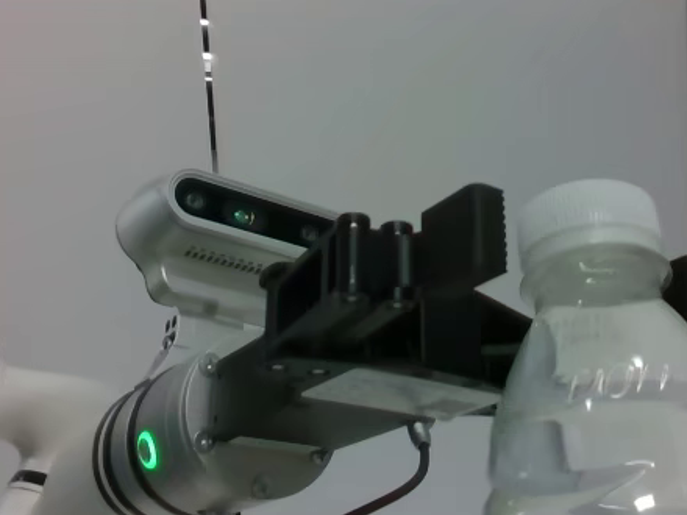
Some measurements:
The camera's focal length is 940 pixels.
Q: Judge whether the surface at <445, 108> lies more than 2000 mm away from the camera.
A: No
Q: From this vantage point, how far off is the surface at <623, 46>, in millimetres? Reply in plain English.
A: In this image, the depth of the surface at <623, 46> is roughly 784 mm.
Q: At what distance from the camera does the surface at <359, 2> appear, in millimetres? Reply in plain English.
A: The surface at <359, 2> has a depth from the camera of 742 mm.
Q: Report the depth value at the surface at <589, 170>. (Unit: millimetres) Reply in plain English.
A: Measured from the camera, the surface at <589, 170> is 782 mm away.
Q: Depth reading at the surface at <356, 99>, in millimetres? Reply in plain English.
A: The surface at <356, 99> has a depth from the camera of 745 mm.
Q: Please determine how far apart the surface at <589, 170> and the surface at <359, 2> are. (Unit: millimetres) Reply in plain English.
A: The surface at <589, 170> and the surface at <359, 2> sit about 234 mm from each other.
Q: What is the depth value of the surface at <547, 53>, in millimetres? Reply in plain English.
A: From the lens, the surface at <547, 53> is about 772 mm away.
